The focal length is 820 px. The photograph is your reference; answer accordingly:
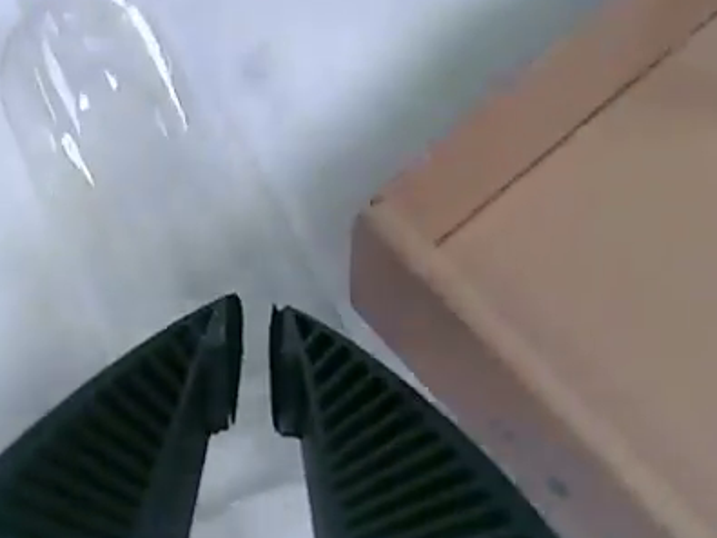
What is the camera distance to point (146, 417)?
0.11 m

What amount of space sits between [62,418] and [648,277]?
0.423ft

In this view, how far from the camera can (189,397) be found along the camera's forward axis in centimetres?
11.2

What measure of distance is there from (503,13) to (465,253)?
0.07 meters

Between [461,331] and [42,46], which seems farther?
[42,46]

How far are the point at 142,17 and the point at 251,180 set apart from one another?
0.06m

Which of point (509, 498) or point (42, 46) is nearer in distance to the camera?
point (509, 498)

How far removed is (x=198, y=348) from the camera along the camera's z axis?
123mm

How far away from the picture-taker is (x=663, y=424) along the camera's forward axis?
0.560 feet

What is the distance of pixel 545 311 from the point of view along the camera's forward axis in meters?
0.18

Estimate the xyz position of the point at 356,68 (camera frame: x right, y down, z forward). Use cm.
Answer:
(0.0, -5.2, 21.0)

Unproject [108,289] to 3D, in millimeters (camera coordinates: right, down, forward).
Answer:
(-58, 5, 187)

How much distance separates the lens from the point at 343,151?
0.657 feet

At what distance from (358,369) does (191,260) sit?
80 mm

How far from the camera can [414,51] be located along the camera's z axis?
0.692 ft

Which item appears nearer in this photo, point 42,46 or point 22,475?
point 22,475

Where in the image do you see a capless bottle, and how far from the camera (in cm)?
(93, 99), 20.7 cm

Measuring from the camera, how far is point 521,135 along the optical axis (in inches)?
6.73
